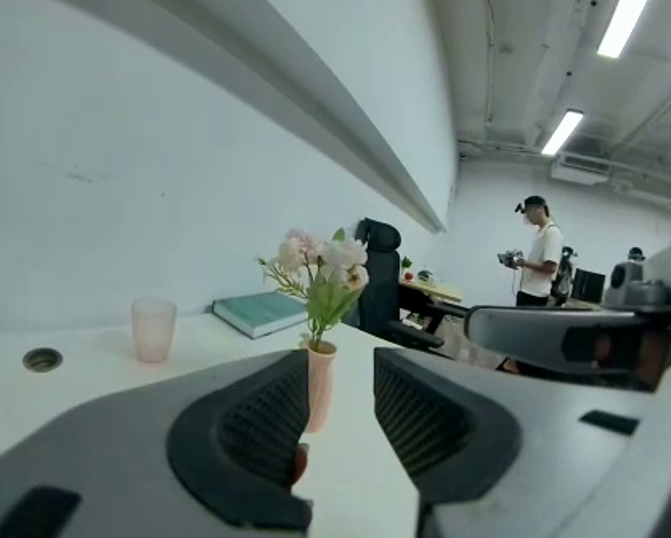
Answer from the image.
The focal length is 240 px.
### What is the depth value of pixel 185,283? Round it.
0.5 meters

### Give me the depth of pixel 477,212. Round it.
4.1 meters

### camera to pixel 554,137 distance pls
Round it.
2.2 meters

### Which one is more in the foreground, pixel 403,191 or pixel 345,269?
pixel 345,269

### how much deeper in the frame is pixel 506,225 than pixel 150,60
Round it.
3.6 meters

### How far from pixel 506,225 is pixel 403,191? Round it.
3.3 meters

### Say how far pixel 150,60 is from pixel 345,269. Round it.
0.6 meters

